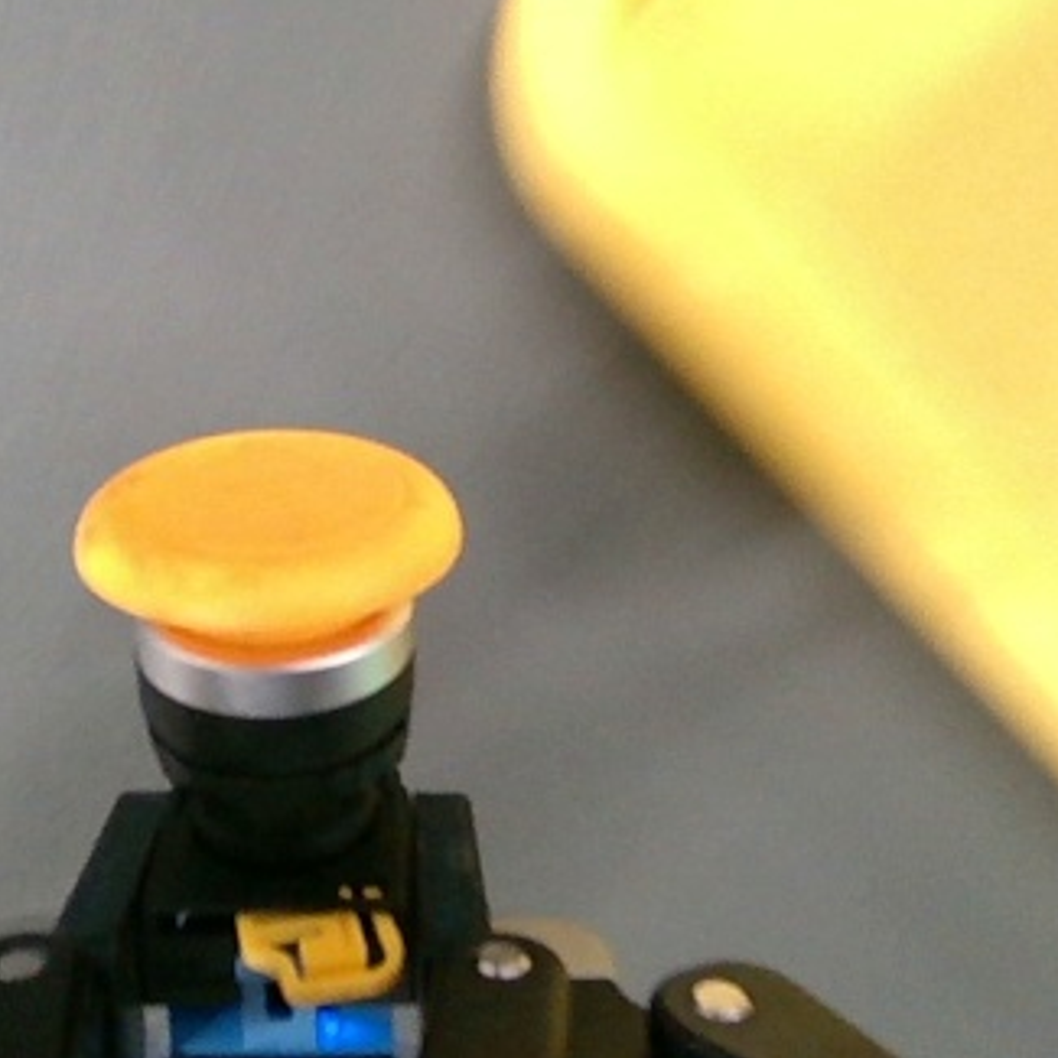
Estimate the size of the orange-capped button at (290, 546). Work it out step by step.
Physical span ≈ 3.7 cm
Opposite edges: (76, 546), (457, 546)
Span in pixels = 457 − 76 = 381 px
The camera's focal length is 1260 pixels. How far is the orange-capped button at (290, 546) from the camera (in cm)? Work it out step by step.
Depth = focal length × physical span / span in pixels = 1260 × 3.7 / 381 = 12.2 cm
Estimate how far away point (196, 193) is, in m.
0.227
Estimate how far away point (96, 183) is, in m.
0.227
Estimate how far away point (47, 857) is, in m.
0.275
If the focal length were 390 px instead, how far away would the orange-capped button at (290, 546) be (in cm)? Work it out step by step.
Depth = focal length × physical span / span in pixels = 390 × 3.7 / 381 = 3.8 cm
